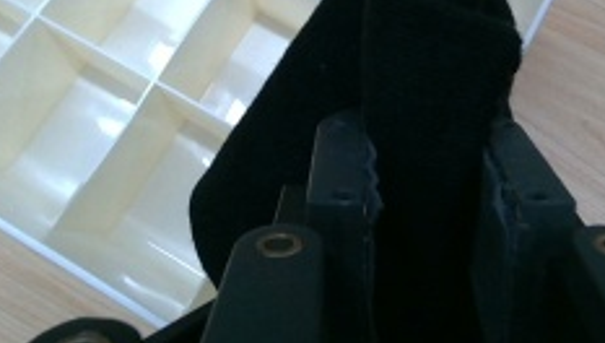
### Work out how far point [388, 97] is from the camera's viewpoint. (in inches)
I'd say 3.5 inches.

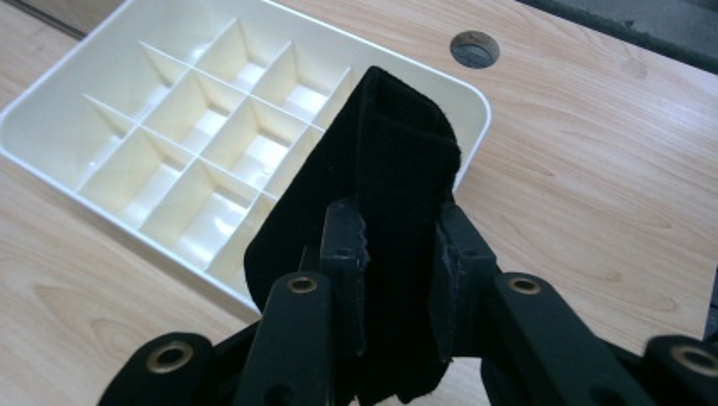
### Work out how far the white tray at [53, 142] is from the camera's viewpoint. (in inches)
I'd say 11.0 inches.

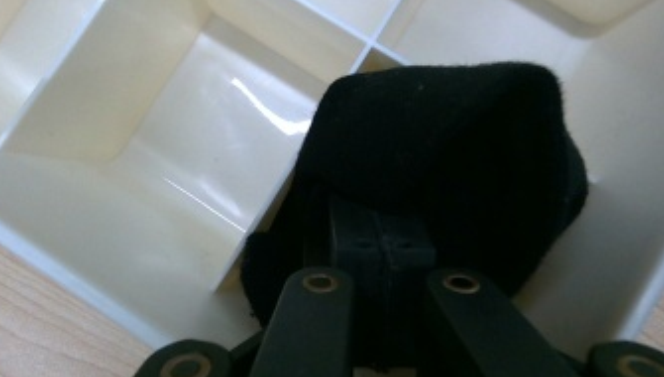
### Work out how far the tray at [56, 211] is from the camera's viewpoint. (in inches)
I'd say 3.2 inches.

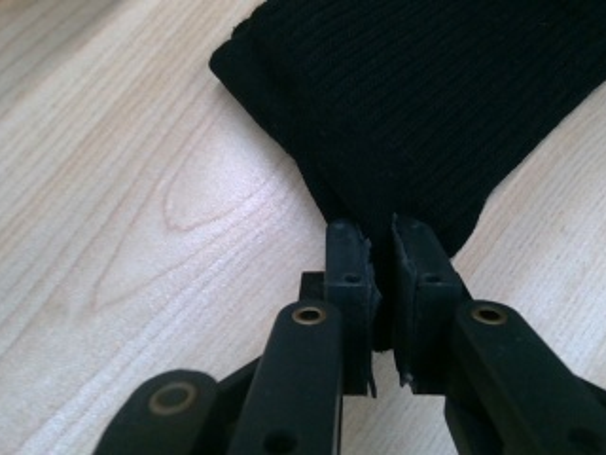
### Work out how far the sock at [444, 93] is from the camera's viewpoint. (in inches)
I'd say 4.0 inches.

